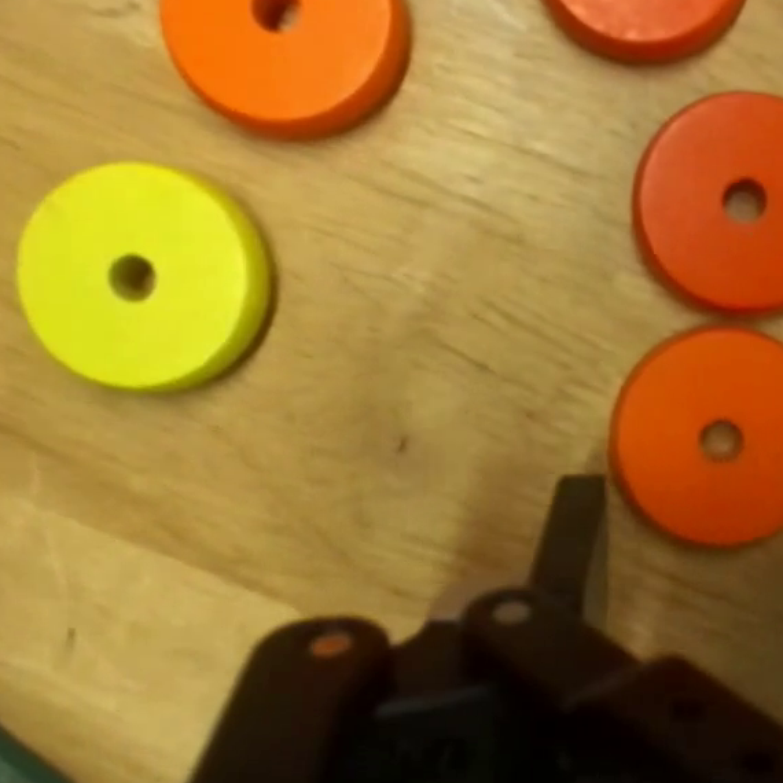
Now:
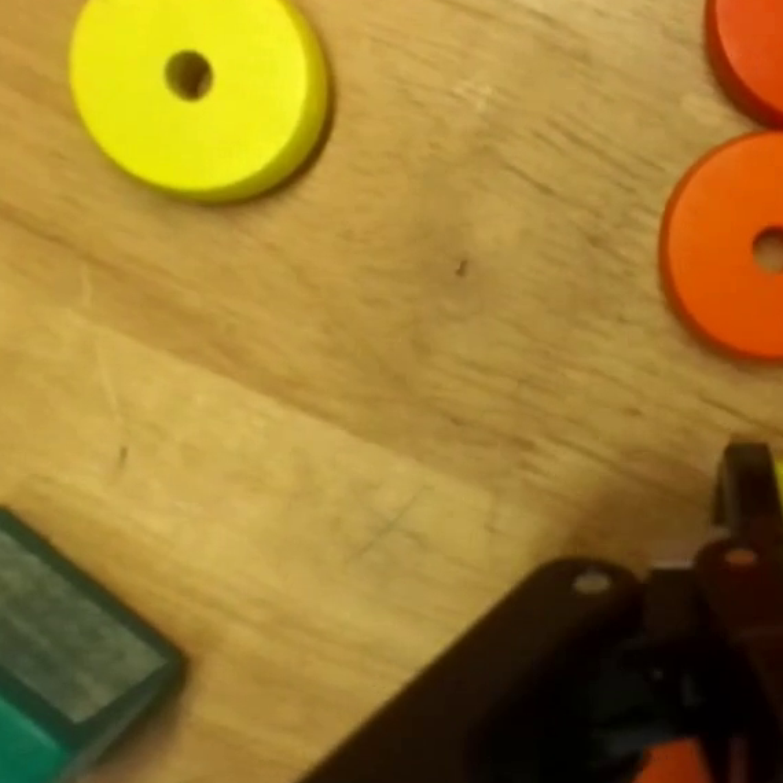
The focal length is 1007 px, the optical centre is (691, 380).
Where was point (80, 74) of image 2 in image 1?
[27, 281]
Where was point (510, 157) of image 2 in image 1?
[447, 337]
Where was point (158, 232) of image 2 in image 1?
[106, 420]
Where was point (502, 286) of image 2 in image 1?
[441, 461]
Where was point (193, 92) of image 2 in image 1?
[136, 292]
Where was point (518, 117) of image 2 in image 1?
[455, 299]
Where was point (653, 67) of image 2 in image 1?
[584, 248]
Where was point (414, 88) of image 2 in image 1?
[353, 275]
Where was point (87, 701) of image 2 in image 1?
out of view
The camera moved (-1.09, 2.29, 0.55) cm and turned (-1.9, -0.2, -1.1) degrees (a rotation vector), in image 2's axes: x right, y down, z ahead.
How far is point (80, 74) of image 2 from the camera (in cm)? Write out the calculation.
Match in image 1: (27, 281)
Lens distortion: small
With the camera's turn undone = (27, 281) rotated by (1.9, 0.2, 1.1) degrees = (32, 235)
Parallax in y = 235 − 74 = 161 px
Pixels from centre = 235 − 380 = -145 px
Depth = (focal length × move down − pixels from centre × move ahead) / parallax = (1007 × 2.29 − (-145) × 0.55) / 161 = (2306.03 − (-79.75)) / 161 = 2385.78 / 161 = 14.8 cm
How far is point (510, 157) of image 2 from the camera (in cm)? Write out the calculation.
Match in image 1: (447, 337)
Lens distortion: small
With the camera's turn undone = (447, 337) rotated by (1.9, 0.2, 1.1) degrees = (451, 299)
Parallax in y = 299 − 157 = 142 px
Pixels from centre = 299 − 380 = -81 px
Depth = (focal length × move down − pixels from centre × move ahead) / parallax = (1007 × 2.29 − (-81) × 0.55) / 142 = (2306.03 − (-44.55)) / 142 = 2350.58 / 142 = 16.6 cm
